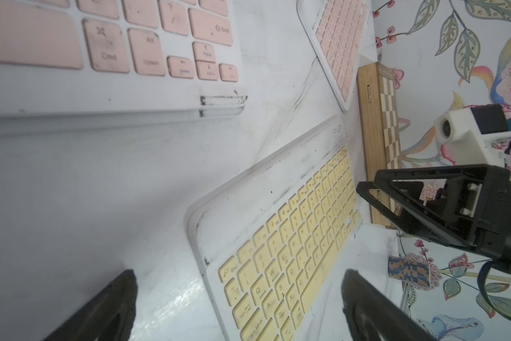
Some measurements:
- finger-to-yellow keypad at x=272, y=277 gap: 0.08 metres
